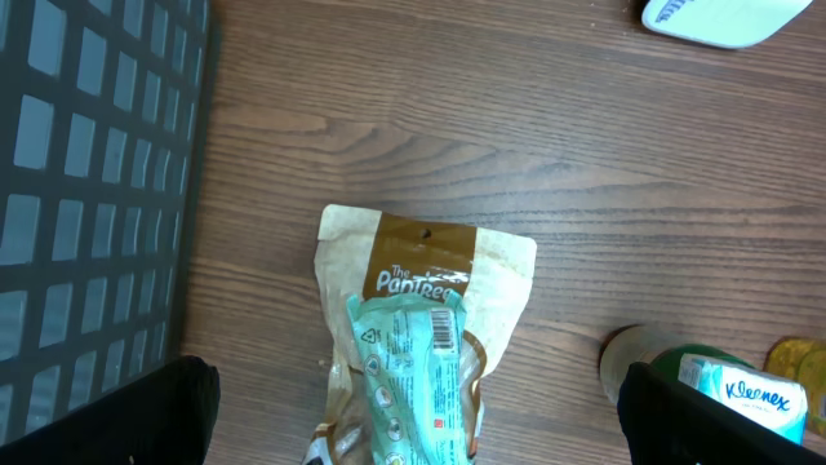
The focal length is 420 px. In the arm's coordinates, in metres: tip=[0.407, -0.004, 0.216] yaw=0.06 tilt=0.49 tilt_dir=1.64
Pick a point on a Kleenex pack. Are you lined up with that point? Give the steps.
Kleenex pack: pixel (767, 398)
Where the gripper would land: (414, 294)
Gap right in the picture ≈ 0.173 m
Gap up in the picture ≈ -0.041 m
Picture right, in the arm's axes = (cos(yaw), sin(yaw)) = (cos(0.06), sin(0.06)) = (0.998, 0.060)
Picture up, in the arm's axes = (-sin(yaw), cos(yaw)) = (-0.060, 0.998)
Move = gap right × picture right + gap up × picture up = 0.173 × (0.998, 0.060) + (-0.041) × (-0.060, 0.998) = (0.175, -0.031) m
Goal = tip + move = (0.407, -0.004) + (0.175, -0.031) = (0.582, -0.035) m
Distance to move = √(0.175² + (-0.031)²) = 0.178 m
Lined up (within 0.02 m)? 0.178 ≥ 0.02, so no
